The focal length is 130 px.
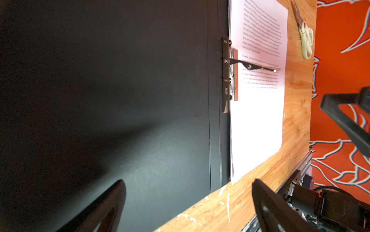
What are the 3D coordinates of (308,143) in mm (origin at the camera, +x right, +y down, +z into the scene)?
(503, 121, 533)

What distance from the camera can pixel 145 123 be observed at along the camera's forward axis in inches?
4.83

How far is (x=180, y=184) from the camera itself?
0.498 ft

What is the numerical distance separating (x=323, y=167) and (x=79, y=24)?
0.891 m

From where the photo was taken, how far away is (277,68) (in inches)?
11.78

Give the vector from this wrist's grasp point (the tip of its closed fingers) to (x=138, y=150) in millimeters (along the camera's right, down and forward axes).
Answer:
(-45, -17, 26)

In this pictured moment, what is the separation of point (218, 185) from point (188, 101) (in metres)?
0.131

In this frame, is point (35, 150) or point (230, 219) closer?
point (35, 150)

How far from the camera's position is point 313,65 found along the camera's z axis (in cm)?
51.0

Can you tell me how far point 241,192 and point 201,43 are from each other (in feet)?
0.797

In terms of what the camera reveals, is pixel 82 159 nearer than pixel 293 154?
Yes

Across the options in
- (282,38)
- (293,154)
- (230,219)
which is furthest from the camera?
(293,154)

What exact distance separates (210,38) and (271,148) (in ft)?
0.920

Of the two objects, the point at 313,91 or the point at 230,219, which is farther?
the point at 313,91

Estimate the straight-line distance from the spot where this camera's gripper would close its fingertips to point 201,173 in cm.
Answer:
8.3

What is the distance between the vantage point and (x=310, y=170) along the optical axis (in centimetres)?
57.9

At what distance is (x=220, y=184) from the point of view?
19.8 centimetres

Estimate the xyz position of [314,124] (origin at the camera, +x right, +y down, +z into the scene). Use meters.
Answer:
(0.567, 0.051, 0.574)

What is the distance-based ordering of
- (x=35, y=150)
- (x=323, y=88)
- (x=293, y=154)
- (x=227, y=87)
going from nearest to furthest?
(x=35, y=150), (x=227, y=87), (x=293, y=154), (x=323, y=88)

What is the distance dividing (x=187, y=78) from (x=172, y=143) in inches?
2.75

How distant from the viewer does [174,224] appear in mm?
151

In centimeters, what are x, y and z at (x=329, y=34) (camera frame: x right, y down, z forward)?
(55.9, -28.5, 50.3)

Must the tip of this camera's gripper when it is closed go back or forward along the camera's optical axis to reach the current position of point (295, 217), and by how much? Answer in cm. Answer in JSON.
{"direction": "back", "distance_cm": 3.0}

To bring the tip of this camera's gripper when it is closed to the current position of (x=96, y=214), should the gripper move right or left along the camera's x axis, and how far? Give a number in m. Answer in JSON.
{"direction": "left", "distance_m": 0.044}

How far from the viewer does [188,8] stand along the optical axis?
0.143 metres

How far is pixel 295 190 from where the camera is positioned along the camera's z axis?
38.8cm

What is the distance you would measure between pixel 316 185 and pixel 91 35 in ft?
3.045
